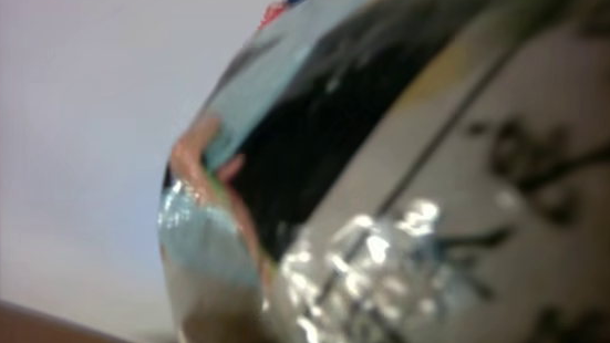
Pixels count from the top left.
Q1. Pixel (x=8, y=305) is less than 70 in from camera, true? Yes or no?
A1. yes

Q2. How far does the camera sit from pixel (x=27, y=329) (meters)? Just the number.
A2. 0.823

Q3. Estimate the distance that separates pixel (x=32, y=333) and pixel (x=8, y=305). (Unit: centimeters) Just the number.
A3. 8.4

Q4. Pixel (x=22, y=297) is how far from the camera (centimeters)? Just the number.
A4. 69.3

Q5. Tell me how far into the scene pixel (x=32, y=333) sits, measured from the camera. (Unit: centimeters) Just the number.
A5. 82.4

